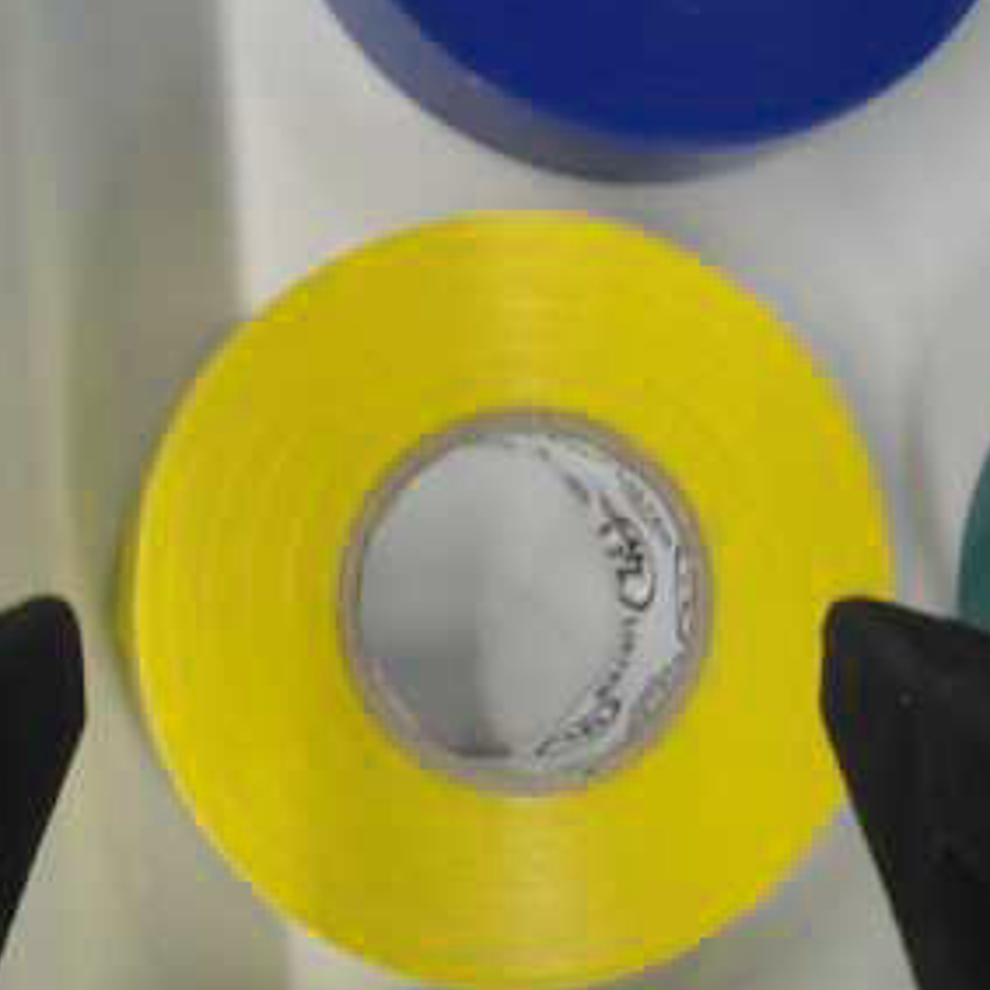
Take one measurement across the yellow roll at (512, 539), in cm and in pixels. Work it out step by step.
Physical size ≈ 7.2 cm
Opposite edges: (413, 974), (586, 220)
Apparent size = √((586 − 413)² + (974 − 220)²) = 774 px
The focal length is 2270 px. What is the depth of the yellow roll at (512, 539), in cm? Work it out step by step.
Distance from the camera = focal length × physical size ÷ apparent size = 2270 × 7.2 ÷ 774 = 21.1 cm
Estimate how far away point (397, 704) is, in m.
0.213
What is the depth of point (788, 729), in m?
0.219
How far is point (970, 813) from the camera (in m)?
0.126
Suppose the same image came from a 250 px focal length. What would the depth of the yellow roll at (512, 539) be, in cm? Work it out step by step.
Distance from the camera = focal length × physical size ÷ apparent size = 250 × 7.2 ÷ 774 = 2.3 cm
